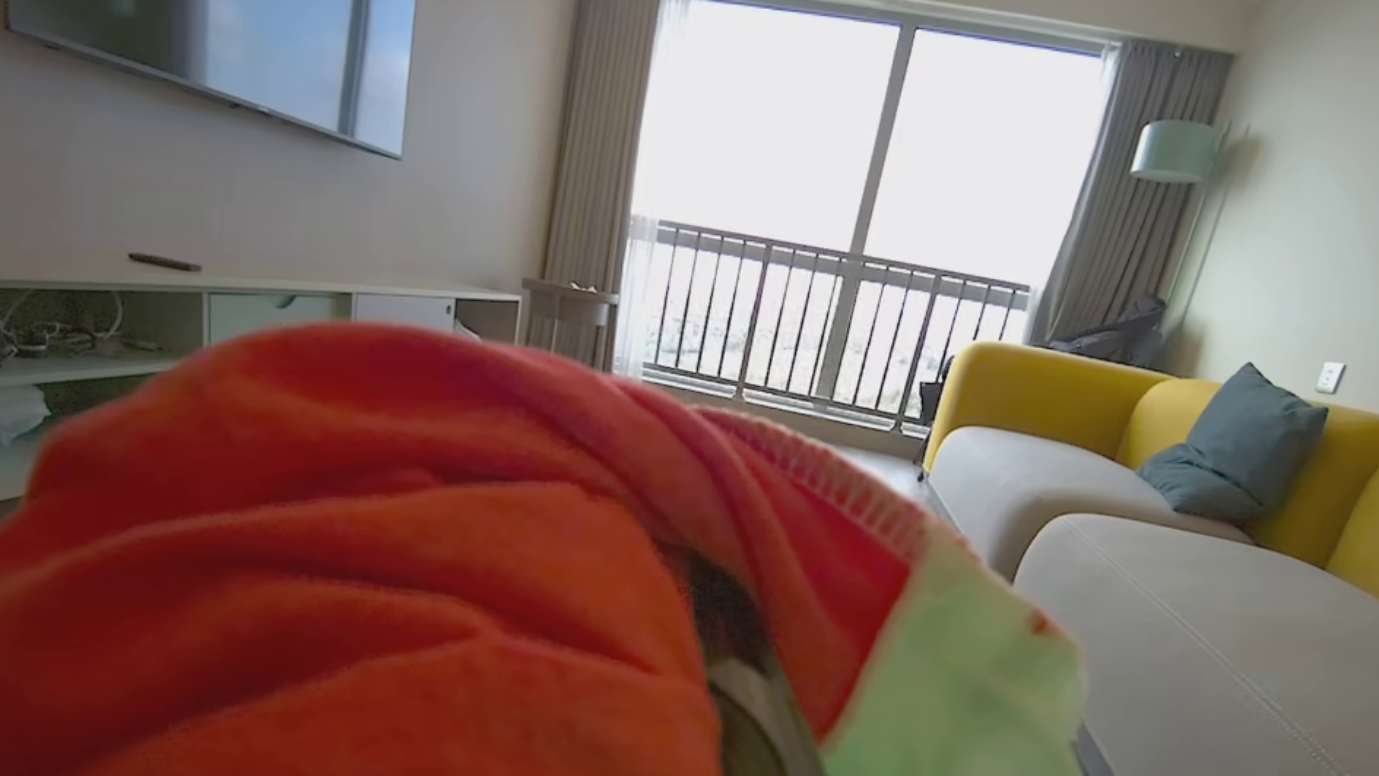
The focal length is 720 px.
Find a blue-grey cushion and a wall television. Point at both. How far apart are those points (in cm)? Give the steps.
Blue-grey cushion: pixel (1235, 462), depth ≈ 154.6 cm
Wall television: pixel (214, 29), depth ≈ 159.2 cm
Gap in the image plane ≈ 245.4 cm
Depth gap = 159.2 - 154.6 = 4.6 cm
Distance = √(gap in the image plane² + depth gap²) = √(245.4² + 4.6²) = 245.4 cm
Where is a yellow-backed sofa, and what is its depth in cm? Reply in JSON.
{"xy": [1032, 380], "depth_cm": 250.1}
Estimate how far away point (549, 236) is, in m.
3.530
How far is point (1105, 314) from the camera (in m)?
3.132
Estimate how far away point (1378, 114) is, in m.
1.959
